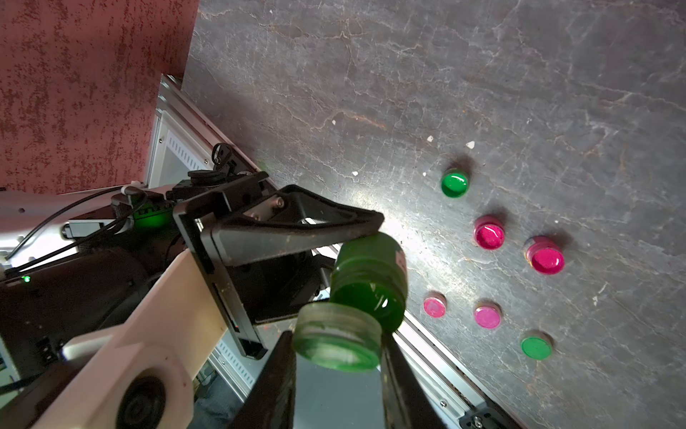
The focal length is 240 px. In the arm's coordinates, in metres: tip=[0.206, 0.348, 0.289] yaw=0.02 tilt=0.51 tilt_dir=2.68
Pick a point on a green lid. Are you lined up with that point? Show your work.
Green lid: pixel (334, 332)
Going straight down, the gripper lands at: (340, 347)
Error right in the image ≈ 0.002 m
Error up in the image ≈ 0.015 m
Image right, in the arm's axes = (cos(yaw), sin(yaw)) = (cos(0.02), sin(0.02)) = (1.000, 0.020)
Image up, in the arm's axes = (-sin(yaw), cos(yaw)) = (-0.020, 1.000)
Move = error right × image right + error up × image up = 0.002 × (1.000, 0.020) + 0.015 × (-0.020, 1.000) = (0.002, 0.015) m
Goal = tip + move = (0.206, 0.348) + (0.002, 0.015) = (0.208, 0.363) m
Length of the move = √(0.002² + 0.015²) = 0.015 m
Lined up (within 0.02 m)? 0.015 < 0.02, so yes
